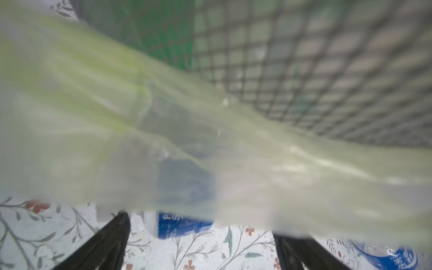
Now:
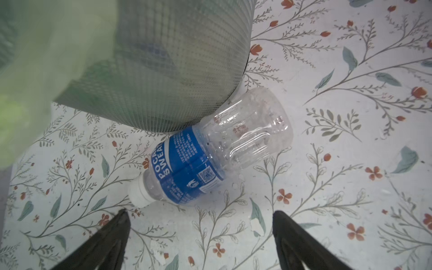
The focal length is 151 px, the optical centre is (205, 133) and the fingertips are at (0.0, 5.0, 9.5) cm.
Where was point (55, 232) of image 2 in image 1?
out of view
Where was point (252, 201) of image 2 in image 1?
[229, 228]
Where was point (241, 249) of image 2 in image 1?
[208, 267]
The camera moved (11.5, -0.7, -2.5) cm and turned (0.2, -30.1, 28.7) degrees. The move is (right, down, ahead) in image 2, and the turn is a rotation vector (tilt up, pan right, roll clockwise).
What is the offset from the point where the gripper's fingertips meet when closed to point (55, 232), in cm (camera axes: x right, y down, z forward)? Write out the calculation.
Same point in image 1: out of view, so can't triangulate
Estimated depth ≈ 21.7 cm
Right of the camera ≈ -21.7 cm
Down from the camera ≈ 13.4 cm
From the fingertips = (right, down, depth) - fingertips = (-21.7, 13.4, 21.7) - (0.0, 5.0, 9.5) = (-21.7, 8.4, 12.2) cm
Between the fingers? no
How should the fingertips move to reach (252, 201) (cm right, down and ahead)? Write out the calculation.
Same point in image 1: (229, 228)
Lens distortion: small
Corrected for the turn = (229, 228) rotated by (-0.2, 30.1, -28.7) degrees = (394, 209)
Disparity in x = 394 - 252 = 142 px
Pixels from centre = 394 - 205 = 189 px
Depth = (focal length × move right - pixels from centre × move ahead) / disparity = (151 × 11.5 - 189 × (-2.5)) / 142 = (1736.5 - (-472.5)) / 142 = 2209 / 142 = 15.6 cm
Right of the camera ≈ 4.9 cm
Down from the camera ≈ 6.6 cm
From the fingertips = (right, down, depth) - fingertips = (4.9, 6.6, 15.6) - (0.0, 5.0, 9.5) = (4.9, 1.6, 6.1) cm
Between the fingers? no
